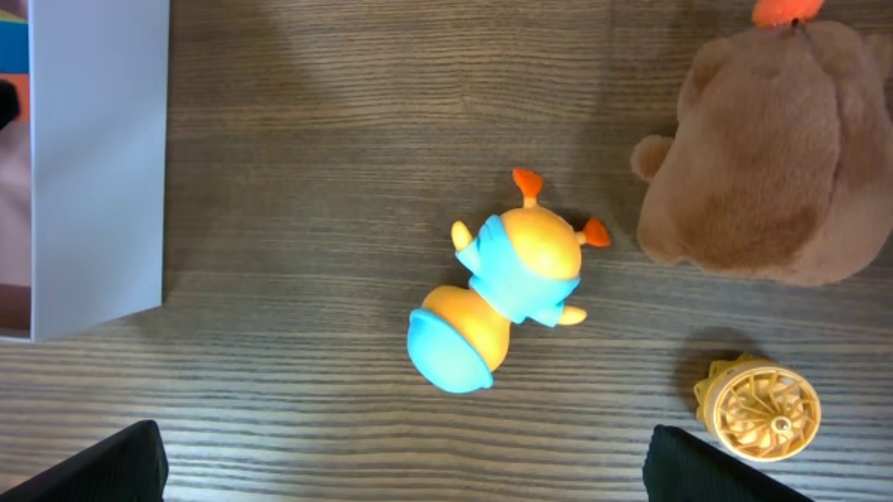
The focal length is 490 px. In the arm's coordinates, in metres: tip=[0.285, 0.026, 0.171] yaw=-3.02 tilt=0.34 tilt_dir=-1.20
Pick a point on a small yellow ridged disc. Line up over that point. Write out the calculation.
Small yellow ridged disc: pixel (758, 411)
Spot straight below the gripper: (436, 310)
Gap right in the image ≈ 0.160 m
Gap up in the image ≈ -0.050 m
Image right, in the arm's axes = (cos(yaw), sin(yaw)) = (cos(-3.02), sin(-3.02)) = (-0.993, -0.121)
Image up, in the arm's axes = (-sin(yaw), cos(yaw)) = (0.121, -0.993)
Move = gap right * image right + gap up * image up = 0.160 * (-0.993, -0.121) + (-0.050) * (0.121, -0.993) = (-0.165, 0.030) m
Goal = tip + move = (0.285, 0.026) + (-0.165, 0.030) = (0.120, 0.056) m
Length of the move = sqrt((-0.165)^2 + 0.030^2) = 0.168 m
Lined up before moving (within 0.02 m)? 0.168 >= 0.02, so no
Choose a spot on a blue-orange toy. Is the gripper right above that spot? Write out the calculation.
Blue-orange toy: pixel (522, 256)
Spot straight below the gripper: (436, 310)
Gap right in the image ≈ 0.039 m
Gap up in the image ≈ 0.028 m
Image right, in the arm's axes = (cos(yaw), sin(yaw)) = (cos(-3.02), sin(-3.02)) = (-0.993, -0.121)
Image up, in the arm's axes = (-sin(yaw), cos(yaw)) = (0.121, -0.993)
Move = gap right * image right + gap up * image up = 0.039 * (-0.993, -0.121) + 0.028 * (0.121, -0.993) = (-0.035, -0.033) m
Goal = tip + move = (0.285, 0.026) + (-0.035, -0.033) = (0.250, -0.007) m
Length of the move = sqrt((-0.035)^2 + (-0.033)^2) = 0.048 m
Lined up (within 0.02 m)? 0.048 >= 0.02, so no
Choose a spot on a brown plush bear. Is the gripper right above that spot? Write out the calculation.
Brown plush bear: pixel (767, 204)
Spot straight below the gripper: (436, 310)
Gap right in the image ≈ 0.125 m
Gap up in the image ≈ 0.050 m
Image right, in the arm's axes = (cos(yaw), sin(yaw)) = (cos(-3.02), sin(-3.02)) = (-0.993, -0.121)
Image up, in the arm's axes = (-sin(yaw), cos(yaw)) = (0.121, -0.993)
Move = gap right * image right + gap up * image up = 0.125 * (-0.993, -0.121) + 0.050 * (0.121, -0.993) = (-0.118, -0.065) m
Goal = tip + move = (0.285, 0.026) + (-0.118, -0.065) = (0.167, -0.039) m
Length of the move = sqrt((-0.118)^2 + (-0.065)^2) = 0.135 m
Lined up (within 0.02 m)? 0.135 >= 0.02, so no
